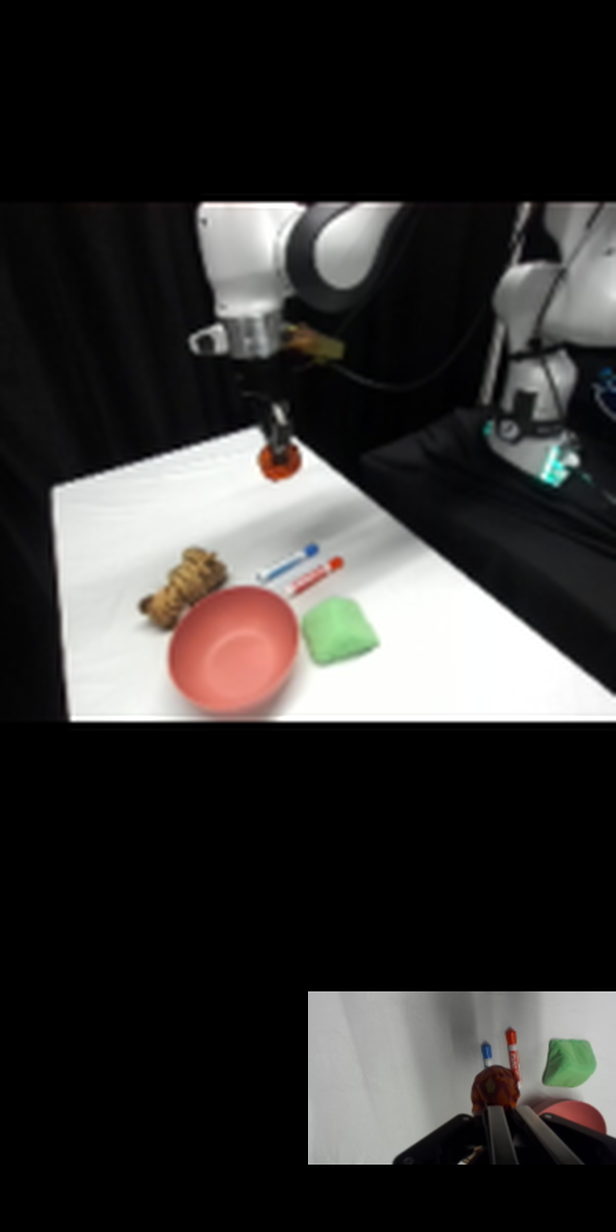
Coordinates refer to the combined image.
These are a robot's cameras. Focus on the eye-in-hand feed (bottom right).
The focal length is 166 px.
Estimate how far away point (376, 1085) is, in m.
0.341
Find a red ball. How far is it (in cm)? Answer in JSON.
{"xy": [494, 1089], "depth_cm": 13.5}
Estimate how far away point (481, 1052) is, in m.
0.338
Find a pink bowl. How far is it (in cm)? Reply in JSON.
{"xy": [572, 1111], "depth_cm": 36.6}
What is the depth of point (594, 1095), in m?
0.382
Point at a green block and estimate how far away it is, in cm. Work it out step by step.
Pixel: (568, 1062)
Edges: (568, 1087), (571, 1040)
Span in pixels = √((571 − 568)² + (1087 − 1040)²) = 47 px
True span ≈ 9.5 cm
Distance from the camera = focal length × true span / span in pixels = 166 × 9.5 / 47 = 33.6 cm
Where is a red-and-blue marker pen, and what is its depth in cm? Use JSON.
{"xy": [511, 1056], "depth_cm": 33.4}
